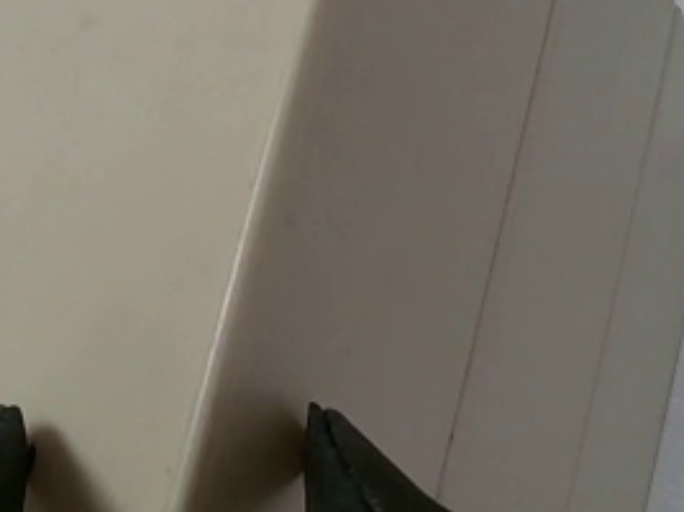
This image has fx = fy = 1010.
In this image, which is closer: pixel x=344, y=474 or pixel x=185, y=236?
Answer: pixel x=344, y=474
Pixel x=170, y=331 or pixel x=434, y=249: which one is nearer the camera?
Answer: pixel x=170, y=331
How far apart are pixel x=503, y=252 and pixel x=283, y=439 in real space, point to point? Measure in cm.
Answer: 6.9
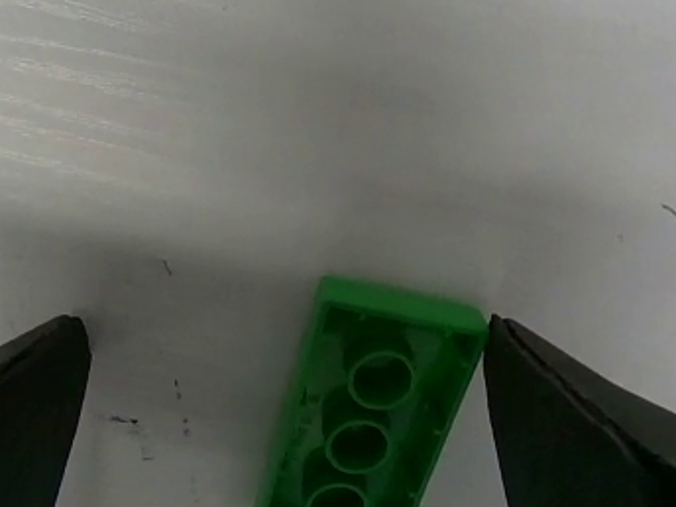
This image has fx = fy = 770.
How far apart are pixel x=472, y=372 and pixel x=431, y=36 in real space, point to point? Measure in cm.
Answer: 6.2
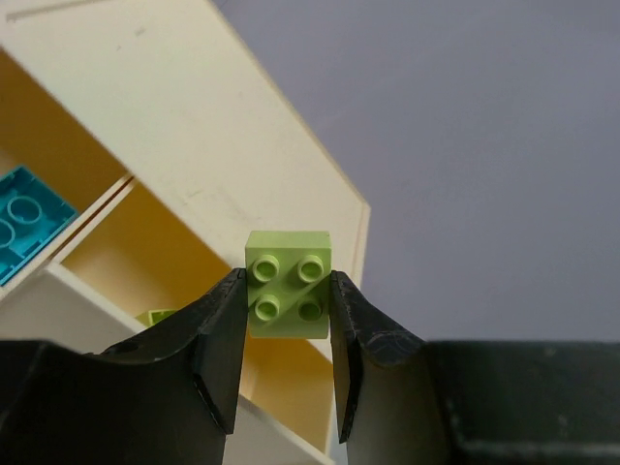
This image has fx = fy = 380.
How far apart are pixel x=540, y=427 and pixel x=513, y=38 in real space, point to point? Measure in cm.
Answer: 59.6
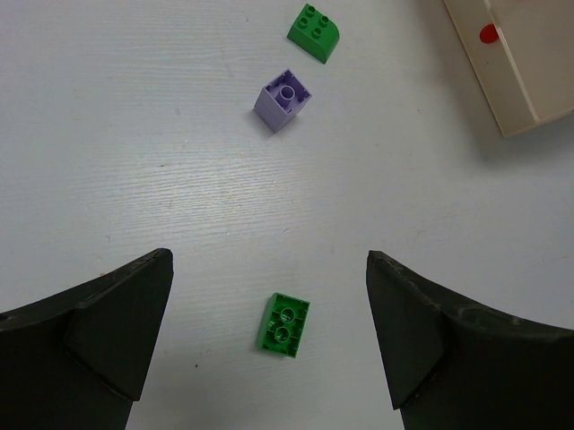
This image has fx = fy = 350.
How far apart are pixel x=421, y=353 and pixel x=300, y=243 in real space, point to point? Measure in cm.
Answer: 23.8
